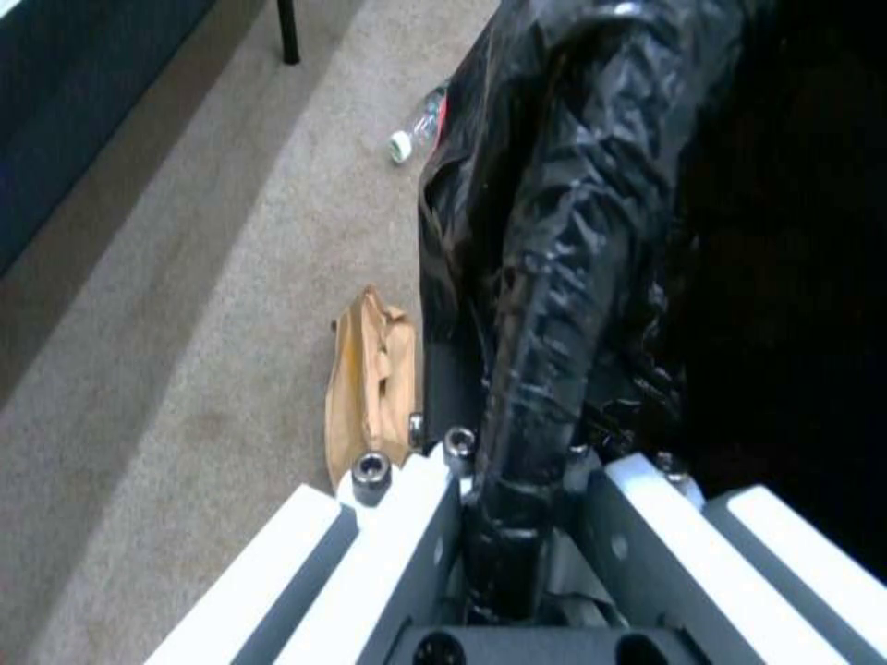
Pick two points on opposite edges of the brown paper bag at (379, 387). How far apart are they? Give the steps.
Physical size ≈ 9.4 cm
Edges: (328, 387), (414, 388)
Size in pixels = sqrt((414 - 328)^2 + (388 - 387)^2) = 86 px
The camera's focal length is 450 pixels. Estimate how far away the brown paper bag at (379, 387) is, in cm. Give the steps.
Depth = focal length * physical size / size in pixels = 450 * 9.4 / 86 = 49.2 cm
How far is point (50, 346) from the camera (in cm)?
49.2
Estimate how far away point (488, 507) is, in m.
0.085
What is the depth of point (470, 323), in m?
0.118
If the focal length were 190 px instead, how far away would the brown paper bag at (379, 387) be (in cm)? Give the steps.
Depth = focal length * physical size / size in pixels = 190 * 9.4 / 86 = 20.8 cm
